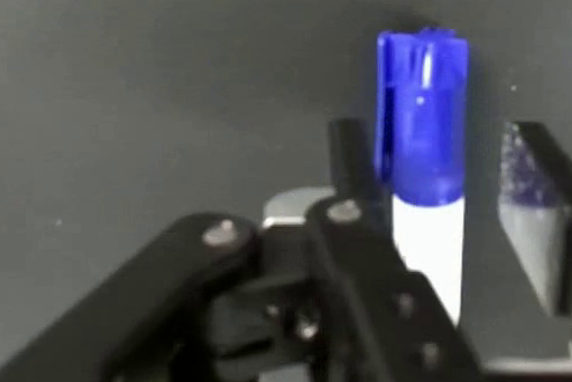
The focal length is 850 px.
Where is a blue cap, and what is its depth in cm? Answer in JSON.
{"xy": [420, 59], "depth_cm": 17.7}
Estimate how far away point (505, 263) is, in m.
0.206
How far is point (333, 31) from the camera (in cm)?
18.9
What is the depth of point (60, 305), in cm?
21.7
